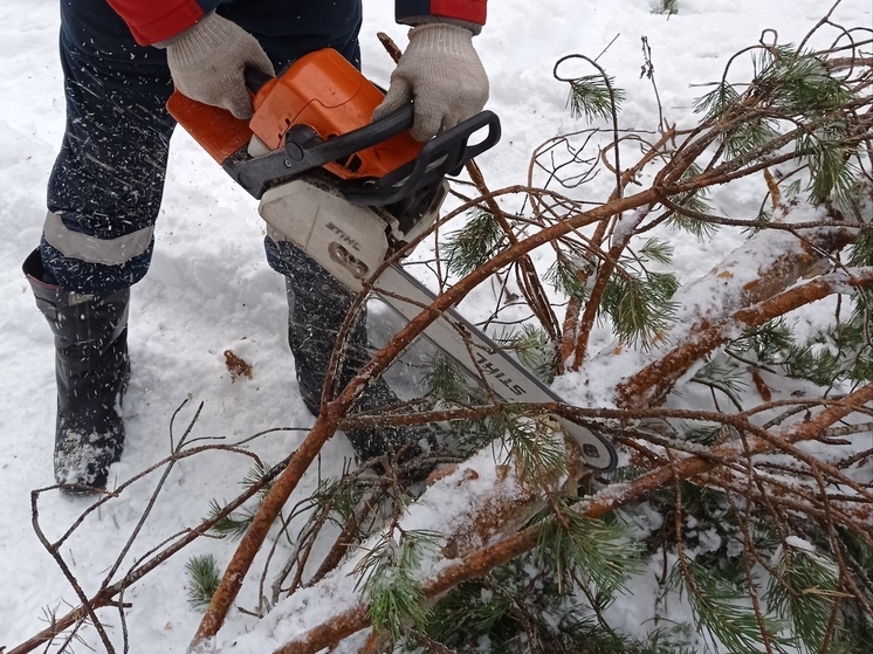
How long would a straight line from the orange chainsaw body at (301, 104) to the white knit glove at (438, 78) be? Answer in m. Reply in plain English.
The actual distance between the orange chainsaw body at (301, 104) and the white knit glove at (438, 78) is close to 0.16 m.

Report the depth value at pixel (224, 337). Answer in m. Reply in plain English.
Along the camera's viewing axis, pixel (224, 337) is 1.62 m out.

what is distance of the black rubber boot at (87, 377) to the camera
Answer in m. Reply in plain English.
The black rubber boot at (87, 377) has a depth from the camera of 1.39 m.

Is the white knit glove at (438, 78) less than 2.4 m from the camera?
Yes

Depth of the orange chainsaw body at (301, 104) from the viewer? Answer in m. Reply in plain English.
The estimated depth of the orange chainsaw body at (301, 104) from the camera is 0.98 m.

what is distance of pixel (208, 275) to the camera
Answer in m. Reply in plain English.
Pixel (208, 275) appears at a camera distance of 1.69 m.

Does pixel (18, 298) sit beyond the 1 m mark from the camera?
Yes

